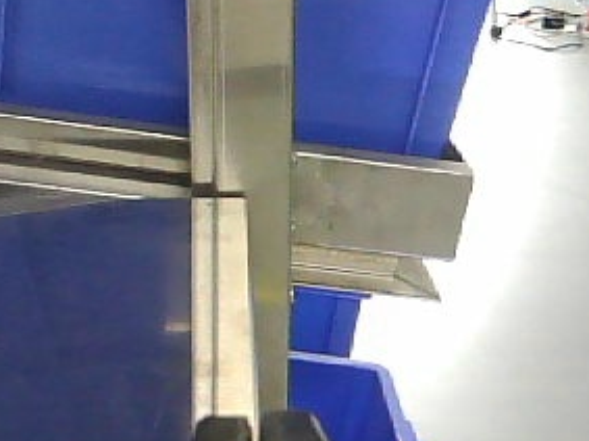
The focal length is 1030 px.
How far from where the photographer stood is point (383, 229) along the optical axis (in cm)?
73.0

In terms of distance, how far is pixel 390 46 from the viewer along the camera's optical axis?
0.723 metres

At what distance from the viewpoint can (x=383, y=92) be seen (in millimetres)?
735

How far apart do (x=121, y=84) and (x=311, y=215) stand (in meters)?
0.161

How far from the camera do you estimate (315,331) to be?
1.401 m

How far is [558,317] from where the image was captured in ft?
7.099

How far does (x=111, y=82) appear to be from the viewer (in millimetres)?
714

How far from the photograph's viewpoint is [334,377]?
1303 mm

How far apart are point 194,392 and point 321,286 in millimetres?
340

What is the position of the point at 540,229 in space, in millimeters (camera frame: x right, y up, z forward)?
(608, -24, 2585)

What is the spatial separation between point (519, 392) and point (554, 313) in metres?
0.344

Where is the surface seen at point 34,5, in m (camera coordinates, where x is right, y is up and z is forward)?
(-0.175, 0.145, 0.690)

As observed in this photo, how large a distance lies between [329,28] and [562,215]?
2066 mm

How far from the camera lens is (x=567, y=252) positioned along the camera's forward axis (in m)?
2.458

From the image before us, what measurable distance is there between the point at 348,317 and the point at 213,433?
1323mm

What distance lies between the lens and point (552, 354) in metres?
2.019

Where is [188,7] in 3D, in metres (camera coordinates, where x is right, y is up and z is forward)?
(-0.063, 0.126, 0.609)
